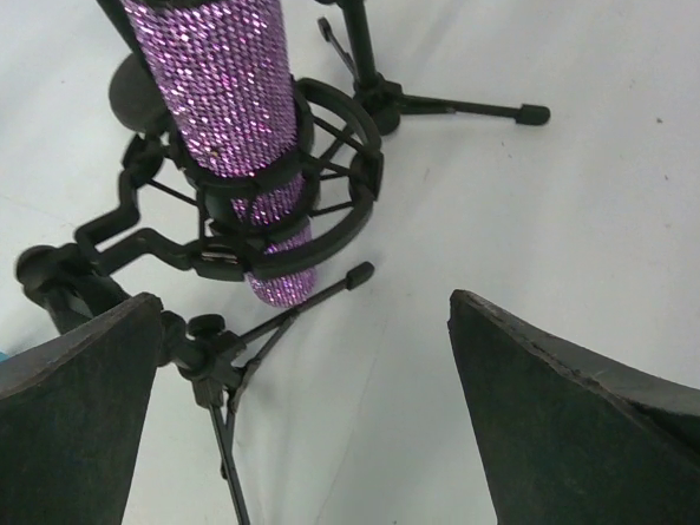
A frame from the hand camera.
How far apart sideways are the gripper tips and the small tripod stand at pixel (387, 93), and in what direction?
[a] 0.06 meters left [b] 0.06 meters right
[b]
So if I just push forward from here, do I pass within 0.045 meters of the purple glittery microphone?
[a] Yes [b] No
[b]
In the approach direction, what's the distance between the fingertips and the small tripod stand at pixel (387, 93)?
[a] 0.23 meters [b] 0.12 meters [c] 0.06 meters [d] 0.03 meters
[a]
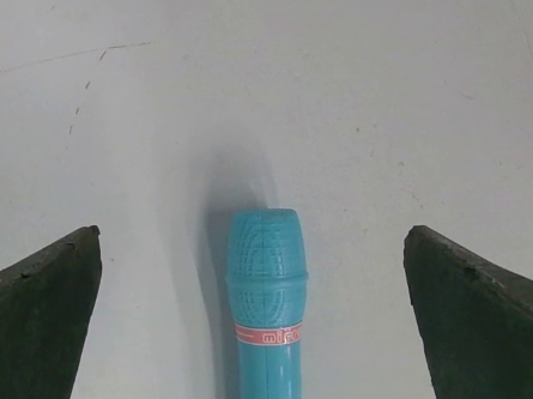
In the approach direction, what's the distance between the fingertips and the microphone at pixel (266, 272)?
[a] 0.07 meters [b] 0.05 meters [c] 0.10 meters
[b]
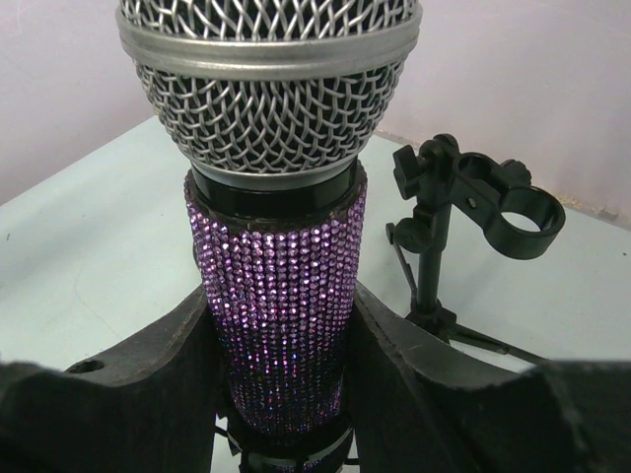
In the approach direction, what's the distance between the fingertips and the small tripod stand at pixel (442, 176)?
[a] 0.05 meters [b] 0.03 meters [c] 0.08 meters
[c]
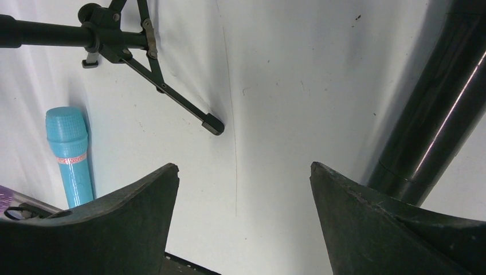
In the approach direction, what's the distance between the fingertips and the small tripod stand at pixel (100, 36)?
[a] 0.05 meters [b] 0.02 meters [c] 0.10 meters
[c]
